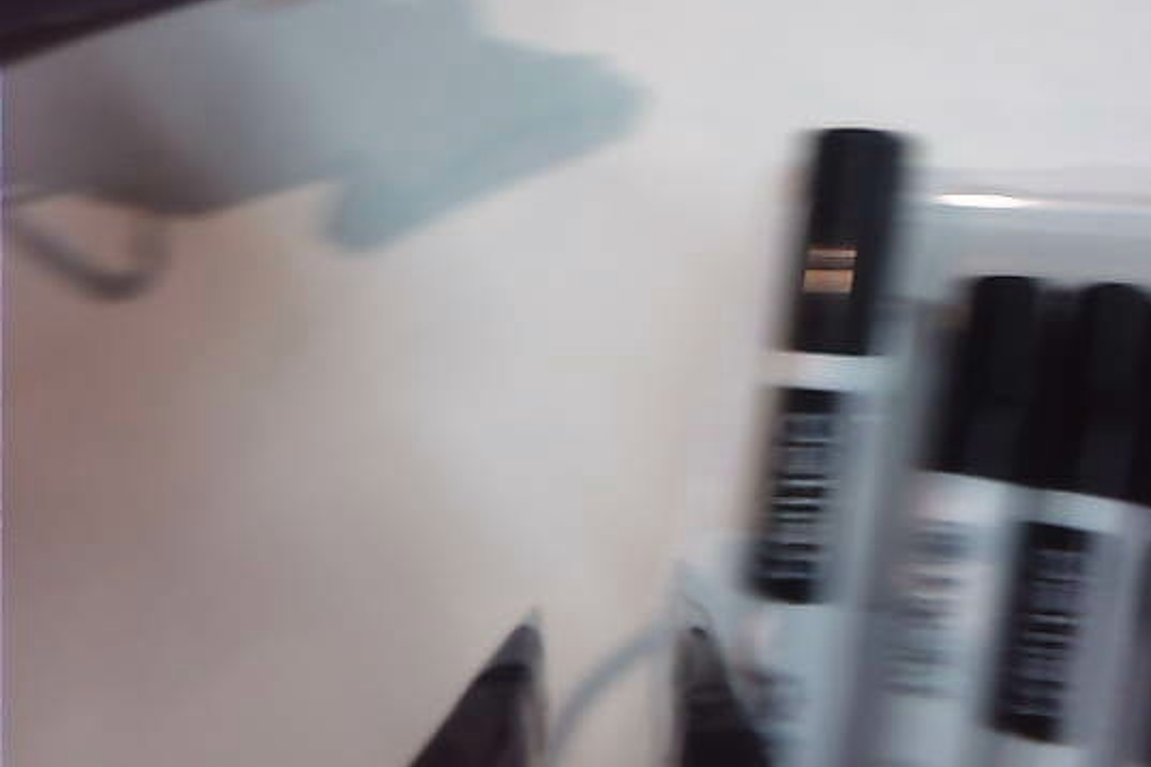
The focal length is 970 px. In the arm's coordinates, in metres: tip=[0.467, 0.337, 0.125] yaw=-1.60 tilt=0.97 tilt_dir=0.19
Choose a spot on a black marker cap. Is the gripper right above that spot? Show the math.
Black marker cap: at (854, 172)
Going straight down, the gripper lands at: (752, 653)
Offset right in the image ≈ 0.020 m
Offset up in the image ≈ 0.073 m
Image right, in the arm's axes = (cos(yaw), sin(yaw)) = (cos(-1.60), sin(-1.60)) = (-0.029, -1.000)
Image up, in the arm's axes = (-sin(yaw), cos(yaw)) = (1.000, -0.029)
Move = offset right * image right + offset up * image up = 0.020 * (-0.029, -1.000) + 0.073 * (1.000, -0.029) = (0.072, -0.022) m
Goal = tip + move = (0.467, 0.337) + (0.072, -0.022) = (0.539, 0.315) m
Length of the move = sqrt(0.072^2 + (-0.022)^2) = 0.075 m
Lined up (within 0.02 m)? 0.075 >= 0.02, so no
